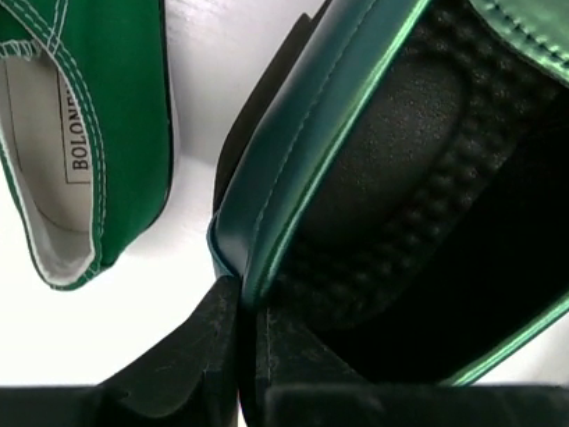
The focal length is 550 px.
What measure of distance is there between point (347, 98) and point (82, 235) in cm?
15.2

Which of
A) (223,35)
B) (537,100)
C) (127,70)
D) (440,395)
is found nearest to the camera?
(440,395)

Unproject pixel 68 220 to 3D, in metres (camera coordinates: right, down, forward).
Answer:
(-0.090, 0.003, 0.225)

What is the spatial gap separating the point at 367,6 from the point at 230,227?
0.056 meters

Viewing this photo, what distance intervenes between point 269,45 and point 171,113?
0.181ft

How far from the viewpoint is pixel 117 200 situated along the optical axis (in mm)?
196

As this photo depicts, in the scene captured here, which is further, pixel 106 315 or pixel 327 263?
pixel 106 315

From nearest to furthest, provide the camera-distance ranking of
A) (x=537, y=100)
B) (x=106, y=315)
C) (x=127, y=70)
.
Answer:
1. (x=537, y=100)
2. (x=127, y=70)
3. (x=106, y=315)

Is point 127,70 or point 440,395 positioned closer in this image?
point 440,395

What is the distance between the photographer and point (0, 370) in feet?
0.860

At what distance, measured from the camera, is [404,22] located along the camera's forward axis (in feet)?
0.318

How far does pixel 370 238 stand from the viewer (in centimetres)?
17.8

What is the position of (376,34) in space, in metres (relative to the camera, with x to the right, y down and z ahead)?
(0.017, -0.033, 0.100)

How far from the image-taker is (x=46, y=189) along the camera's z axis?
223mm

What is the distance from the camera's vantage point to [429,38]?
16.5 cm

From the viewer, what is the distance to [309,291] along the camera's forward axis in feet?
0.564

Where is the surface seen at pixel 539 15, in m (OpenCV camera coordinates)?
(0.044, -0.034, 0.096)

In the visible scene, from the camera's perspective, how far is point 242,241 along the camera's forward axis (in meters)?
0.121

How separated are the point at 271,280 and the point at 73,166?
0.145 m

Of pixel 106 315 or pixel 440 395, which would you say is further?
pixel 106 315

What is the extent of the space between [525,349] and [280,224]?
0.270 m

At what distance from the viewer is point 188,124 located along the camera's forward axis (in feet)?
0.804

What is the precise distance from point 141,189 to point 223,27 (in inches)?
3.22
